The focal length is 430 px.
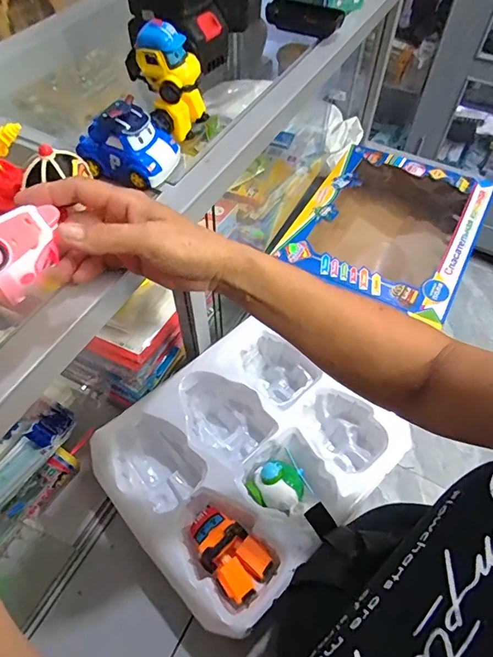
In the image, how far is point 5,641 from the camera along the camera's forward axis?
0.817 feet

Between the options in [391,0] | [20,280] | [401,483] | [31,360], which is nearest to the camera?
[20,280]

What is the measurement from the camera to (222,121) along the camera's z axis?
939mm

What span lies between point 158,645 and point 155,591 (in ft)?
0.242

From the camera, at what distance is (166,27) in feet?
1.338

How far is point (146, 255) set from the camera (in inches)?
11.85

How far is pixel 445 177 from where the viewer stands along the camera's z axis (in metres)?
0.835

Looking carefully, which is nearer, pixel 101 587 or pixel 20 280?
pixel 20 280

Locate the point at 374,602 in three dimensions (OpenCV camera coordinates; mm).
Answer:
(73, 157, 248)

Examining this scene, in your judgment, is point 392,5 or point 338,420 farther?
point 392,5

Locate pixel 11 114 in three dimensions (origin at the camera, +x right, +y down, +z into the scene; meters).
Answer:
(-1.273, -1.163, 2.350)

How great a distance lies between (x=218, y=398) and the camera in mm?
648

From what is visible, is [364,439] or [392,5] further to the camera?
[392,5]

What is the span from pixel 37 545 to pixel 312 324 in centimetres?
42.4

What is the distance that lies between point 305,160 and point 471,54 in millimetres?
856

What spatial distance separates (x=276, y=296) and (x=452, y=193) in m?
0.656

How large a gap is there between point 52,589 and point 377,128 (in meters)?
1.920

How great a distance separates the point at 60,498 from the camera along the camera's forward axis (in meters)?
0.576

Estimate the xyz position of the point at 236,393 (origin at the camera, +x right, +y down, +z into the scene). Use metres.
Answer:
(-0.014, 0.094, 0.627)

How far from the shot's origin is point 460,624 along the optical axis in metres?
0.208

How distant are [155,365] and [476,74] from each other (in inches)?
55.99

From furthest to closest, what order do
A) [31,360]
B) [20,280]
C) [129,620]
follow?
[129,620] > [31,360] > [20,280]

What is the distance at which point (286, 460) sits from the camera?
23.11 inches
